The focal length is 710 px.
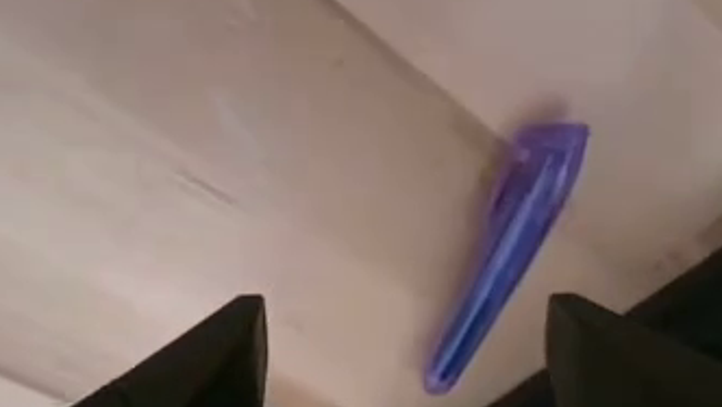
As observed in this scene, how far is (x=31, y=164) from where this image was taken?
148 mm

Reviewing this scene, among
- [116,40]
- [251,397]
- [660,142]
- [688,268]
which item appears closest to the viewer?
[251,397]

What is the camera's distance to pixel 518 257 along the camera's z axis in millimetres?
173

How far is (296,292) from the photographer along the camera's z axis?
0.176 m

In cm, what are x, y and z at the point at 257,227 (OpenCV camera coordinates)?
(-2.4, 0.6, 16.4)

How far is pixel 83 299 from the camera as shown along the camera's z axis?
17.2 cm

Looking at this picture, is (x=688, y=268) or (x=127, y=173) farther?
(x=688, y=268)

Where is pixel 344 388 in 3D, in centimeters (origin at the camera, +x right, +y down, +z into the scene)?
(-0.5, 5.2, 20.0)

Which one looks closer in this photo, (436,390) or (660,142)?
(660,142)

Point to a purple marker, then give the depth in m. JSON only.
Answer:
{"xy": [509, 255], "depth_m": 0.172}

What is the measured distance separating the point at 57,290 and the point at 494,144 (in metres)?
0.110

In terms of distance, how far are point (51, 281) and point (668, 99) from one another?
0.148 m

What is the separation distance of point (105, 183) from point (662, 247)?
0.441 feet

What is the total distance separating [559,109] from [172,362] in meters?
0.104

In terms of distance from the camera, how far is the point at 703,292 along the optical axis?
0.178m

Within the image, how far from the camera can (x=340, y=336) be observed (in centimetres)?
18.7

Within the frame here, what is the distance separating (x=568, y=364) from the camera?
0.098 meters

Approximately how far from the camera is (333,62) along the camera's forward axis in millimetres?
141
